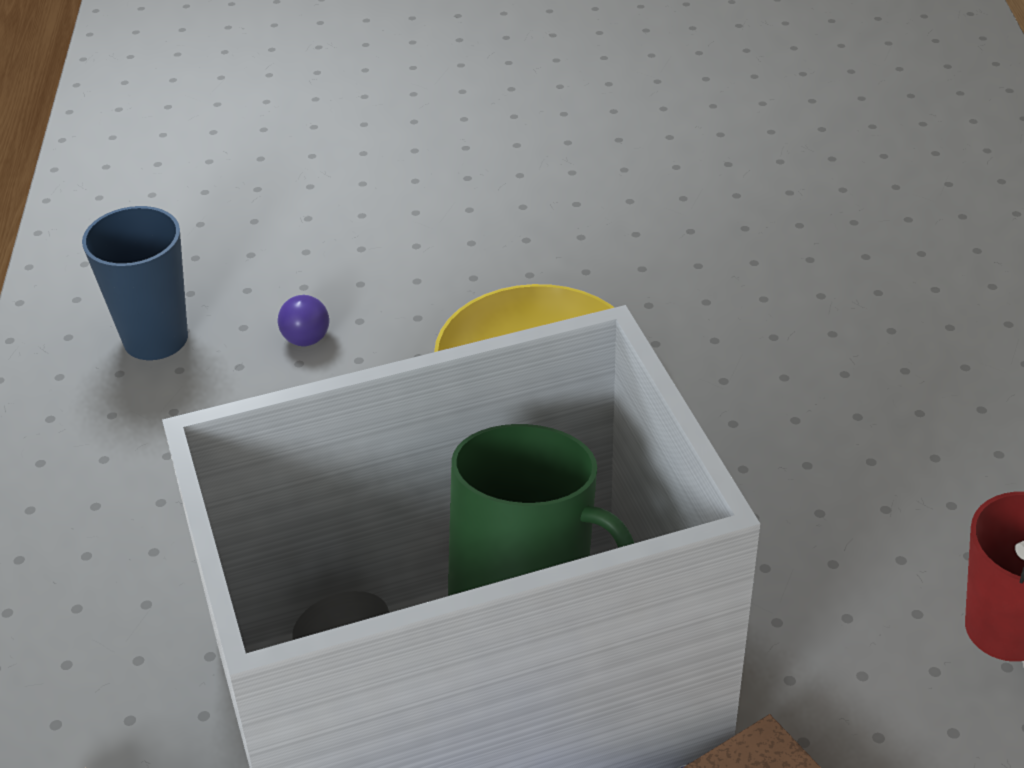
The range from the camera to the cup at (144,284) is 126.6 centimeters.
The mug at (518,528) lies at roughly 93.4 centimeters from the camera.
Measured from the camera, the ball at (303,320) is 130.9 centimeters away.
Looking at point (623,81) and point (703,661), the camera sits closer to point (703,661).
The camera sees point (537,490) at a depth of 102.1 centimeters.
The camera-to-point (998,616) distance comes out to 97.6 centimeters.
